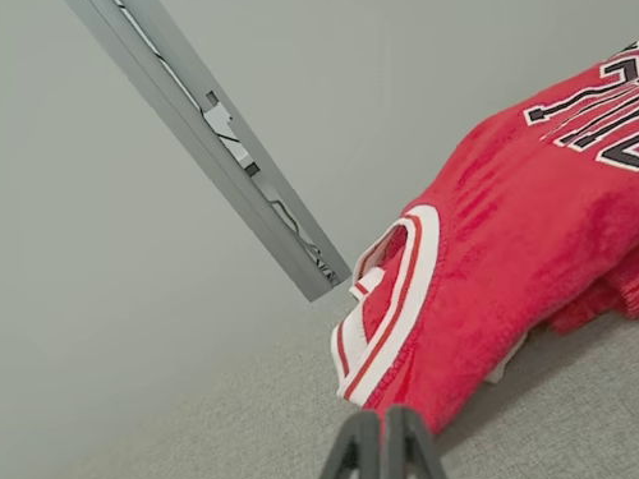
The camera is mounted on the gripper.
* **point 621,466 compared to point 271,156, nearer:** point 621,466
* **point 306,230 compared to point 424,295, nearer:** point 424,295
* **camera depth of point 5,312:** 0.805 m
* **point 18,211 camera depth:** 0.767 m
